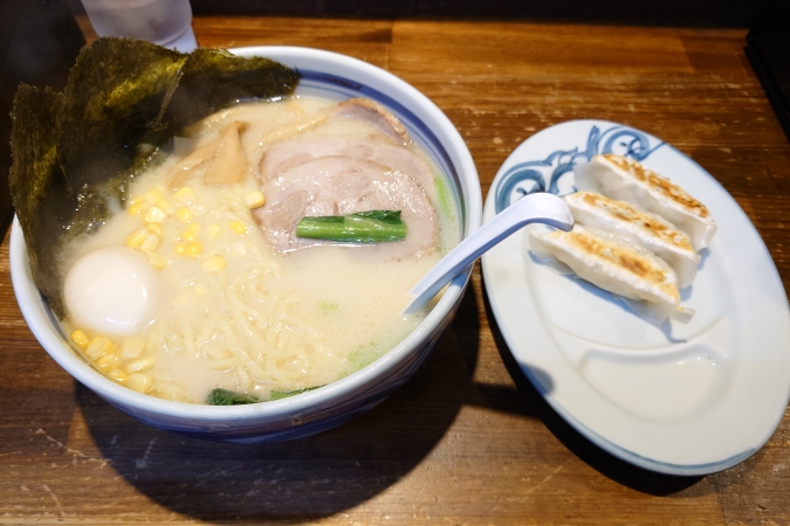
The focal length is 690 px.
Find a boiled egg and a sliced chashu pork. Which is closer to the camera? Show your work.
Boiled egg: pixel (112, 291), depth ≈ 30.2 cm
Sliced chashu pork: pixel (345, 199), depth ≈ 33.7 cm
Depths: 30.2 < 33.7
Closer to the camera: boiled egg
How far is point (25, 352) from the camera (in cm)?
34.2
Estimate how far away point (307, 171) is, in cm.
34.5
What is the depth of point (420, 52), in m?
0.486
